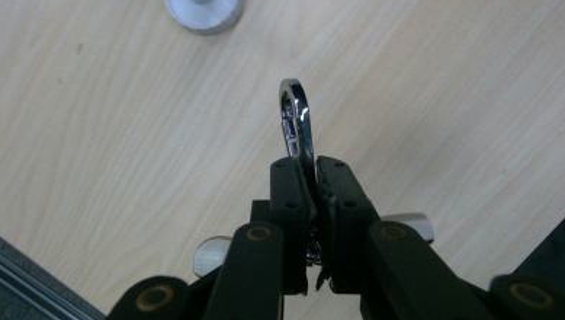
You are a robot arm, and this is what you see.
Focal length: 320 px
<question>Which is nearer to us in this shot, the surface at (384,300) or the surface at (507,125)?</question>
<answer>The surface at (384,300) is the nearer one.</answer>
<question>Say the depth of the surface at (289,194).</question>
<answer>Depth: 8.5 centimeters.</answer>
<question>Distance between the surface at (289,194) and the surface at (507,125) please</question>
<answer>Estimated: 23.4 centimeters.</answer>
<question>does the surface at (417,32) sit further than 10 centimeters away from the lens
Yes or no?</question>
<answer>yes</answer>
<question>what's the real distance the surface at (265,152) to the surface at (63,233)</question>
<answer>Straight line: 20.2 centimeters.</answer>
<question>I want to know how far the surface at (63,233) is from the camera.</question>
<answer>That's 28.3 centimeters.</answer>
